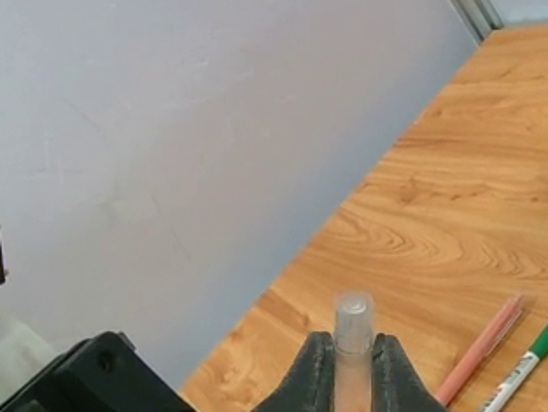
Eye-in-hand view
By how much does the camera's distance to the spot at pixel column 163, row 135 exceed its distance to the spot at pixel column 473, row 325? 264 mm
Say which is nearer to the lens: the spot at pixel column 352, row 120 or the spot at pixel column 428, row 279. the spot at pixel column 428, row 279
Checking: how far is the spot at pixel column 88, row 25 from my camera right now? 725 mm
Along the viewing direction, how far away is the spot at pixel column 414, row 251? 632 mm
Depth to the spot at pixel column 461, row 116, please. 757 mm
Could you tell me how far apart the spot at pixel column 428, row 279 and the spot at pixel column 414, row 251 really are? 51 mm
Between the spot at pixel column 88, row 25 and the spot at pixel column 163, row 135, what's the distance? 131 mm
